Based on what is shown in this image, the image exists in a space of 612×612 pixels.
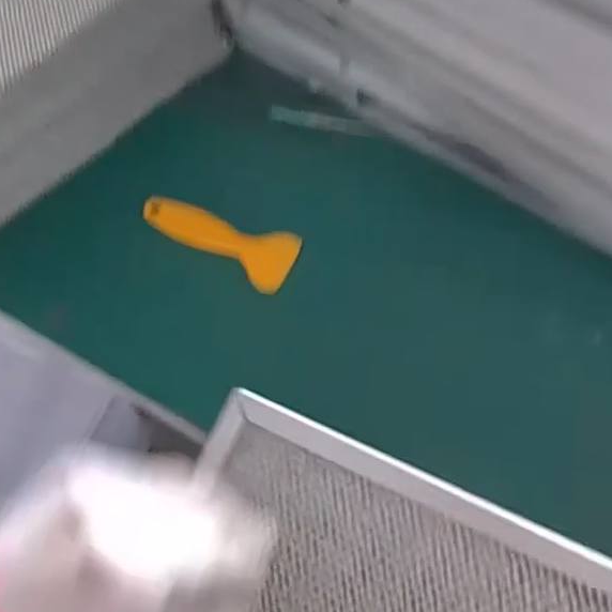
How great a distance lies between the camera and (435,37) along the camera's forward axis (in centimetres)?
50.6

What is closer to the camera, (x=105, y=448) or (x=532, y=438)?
(x=532, y=438)

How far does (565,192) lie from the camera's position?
19.56 inches

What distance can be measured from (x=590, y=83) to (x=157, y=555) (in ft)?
1.48

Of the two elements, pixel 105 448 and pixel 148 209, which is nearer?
pixel 148 209

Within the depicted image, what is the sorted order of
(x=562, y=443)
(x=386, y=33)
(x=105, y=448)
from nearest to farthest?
1. (x=562, y=443)
2. (x=386, y=33)
3. (x=105, y=448)

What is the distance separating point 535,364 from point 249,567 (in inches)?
12.53

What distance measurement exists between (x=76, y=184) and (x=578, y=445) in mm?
445

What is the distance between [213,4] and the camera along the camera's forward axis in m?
0.57

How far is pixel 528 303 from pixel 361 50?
0.25 metres

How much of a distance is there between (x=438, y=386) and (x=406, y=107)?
0.765 feet

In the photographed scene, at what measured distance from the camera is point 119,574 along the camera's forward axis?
0.20m

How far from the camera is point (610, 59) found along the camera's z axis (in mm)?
469

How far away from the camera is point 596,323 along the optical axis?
0.47 metres

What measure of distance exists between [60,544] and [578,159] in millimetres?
453

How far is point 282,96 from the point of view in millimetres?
564

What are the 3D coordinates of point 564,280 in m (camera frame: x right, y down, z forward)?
(0.197, -0.018, 0.480)

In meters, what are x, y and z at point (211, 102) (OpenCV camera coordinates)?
(-0.083, -0.178, 0.552)

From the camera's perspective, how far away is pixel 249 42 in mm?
596

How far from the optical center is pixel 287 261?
0.48m

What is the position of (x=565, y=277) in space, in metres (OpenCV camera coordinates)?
(0.198, -0.021, 0.481)

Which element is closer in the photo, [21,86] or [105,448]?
[21,86]

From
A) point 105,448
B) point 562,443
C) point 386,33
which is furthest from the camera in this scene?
point 105,448
